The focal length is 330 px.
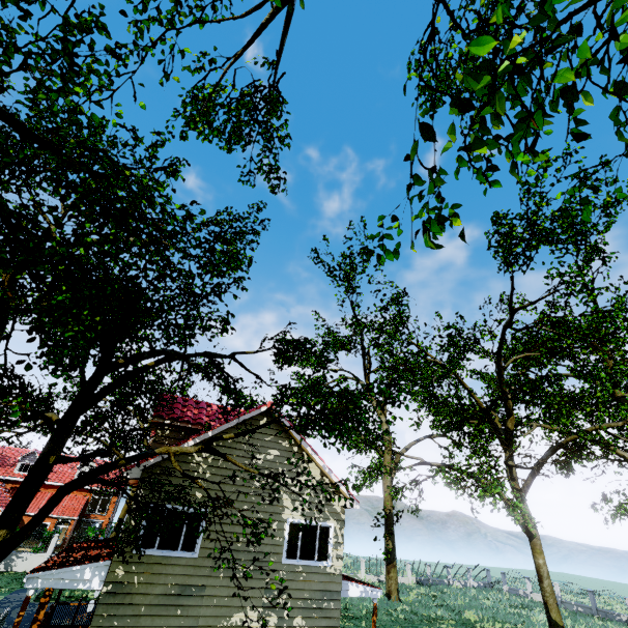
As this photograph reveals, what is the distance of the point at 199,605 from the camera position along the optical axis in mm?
10493

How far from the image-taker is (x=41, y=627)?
12655mm

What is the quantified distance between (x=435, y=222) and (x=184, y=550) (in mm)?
12728

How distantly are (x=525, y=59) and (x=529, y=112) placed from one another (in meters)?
1.15

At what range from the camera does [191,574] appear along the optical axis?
35.3ft

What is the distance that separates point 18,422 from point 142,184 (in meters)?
5.42

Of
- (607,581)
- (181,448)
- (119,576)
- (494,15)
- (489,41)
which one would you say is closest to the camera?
(489,41)

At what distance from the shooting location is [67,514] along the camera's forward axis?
36520 millimetres

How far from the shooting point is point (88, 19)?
6210 millimetres

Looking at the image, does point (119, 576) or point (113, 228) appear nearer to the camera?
point (113, 228)

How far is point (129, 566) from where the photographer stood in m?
10.2

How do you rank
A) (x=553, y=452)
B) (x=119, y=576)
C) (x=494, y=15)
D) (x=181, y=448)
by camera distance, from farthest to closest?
(x=553, y=452) > (x=119, y=576) > (x=181, y=448) > (x=494, y=15)

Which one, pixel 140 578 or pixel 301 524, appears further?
pixel 140 578

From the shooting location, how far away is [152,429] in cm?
1430

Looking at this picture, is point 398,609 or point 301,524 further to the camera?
point 398,609

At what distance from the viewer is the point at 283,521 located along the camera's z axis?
12.5 m

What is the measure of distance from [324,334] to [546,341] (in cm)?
2261

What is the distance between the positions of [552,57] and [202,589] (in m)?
27.3

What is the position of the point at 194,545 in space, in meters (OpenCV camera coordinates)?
(-4.04, 7.85, 11.15)

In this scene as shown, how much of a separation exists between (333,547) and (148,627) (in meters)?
6.43

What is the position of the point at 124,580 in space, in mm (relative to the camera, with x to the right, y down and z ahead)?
(-5741, 8132, 10043)

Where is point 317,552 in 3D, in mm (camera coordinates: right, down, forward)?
(147, 9166, 12582)

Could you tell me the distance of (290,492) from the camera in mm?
13108
